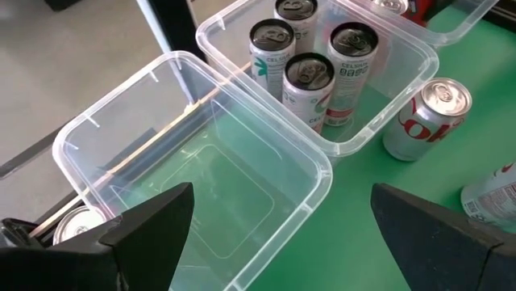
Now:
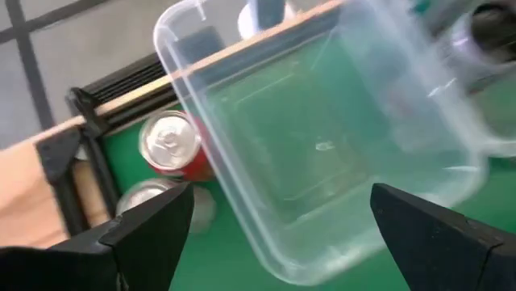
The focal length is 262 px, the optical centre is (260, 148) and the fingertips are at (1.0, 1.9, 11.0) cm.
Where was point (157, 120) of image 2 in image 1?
[72, 217]
